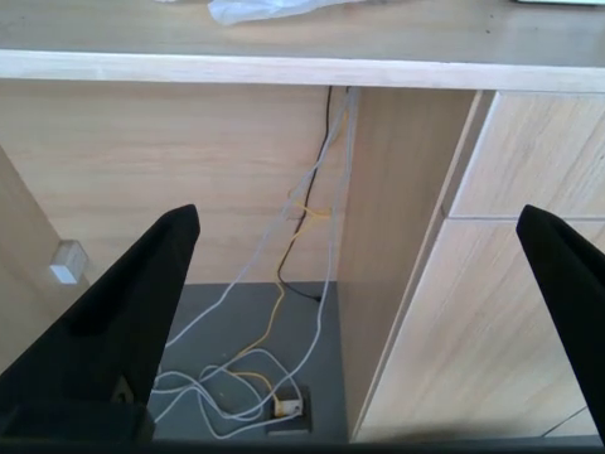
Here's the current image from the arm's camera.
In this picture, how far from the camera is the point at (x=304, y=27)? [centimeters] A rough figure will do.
That's 27 cm.

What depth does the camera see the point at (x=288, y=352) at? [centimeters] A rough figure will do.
111 cm or so.

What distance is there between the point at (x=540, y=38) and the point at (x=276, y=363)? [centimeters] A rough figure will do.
Around 98 cm.

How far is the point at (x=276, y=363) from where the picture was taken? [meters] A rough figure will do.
1.09 m.

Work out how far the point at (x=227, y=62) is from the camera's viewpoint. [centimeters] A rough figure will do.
Estimated at 25 cm.

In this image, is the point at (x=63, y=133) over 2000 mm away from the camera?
nope

